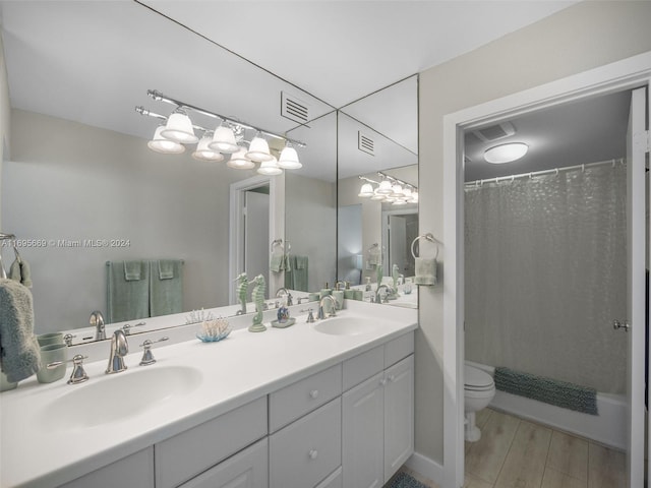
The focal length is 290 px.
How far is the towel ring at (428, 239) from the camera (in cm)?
168.5
